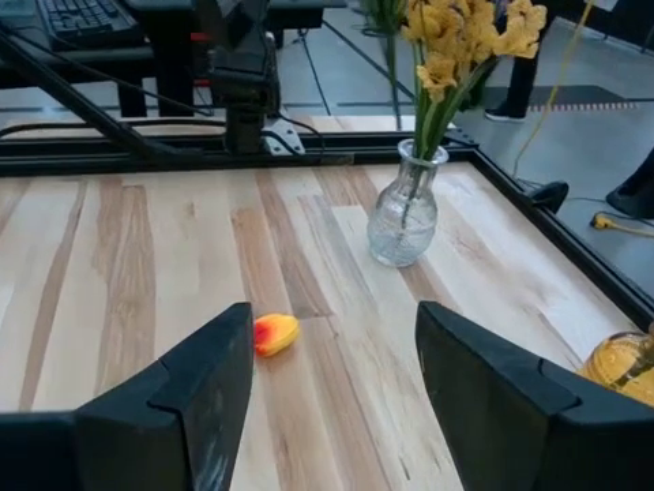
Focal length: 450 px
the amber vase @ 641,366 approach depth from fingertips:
6.0 in
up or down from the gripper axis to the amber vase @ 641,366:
down
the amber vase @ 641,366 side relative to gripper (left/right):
right
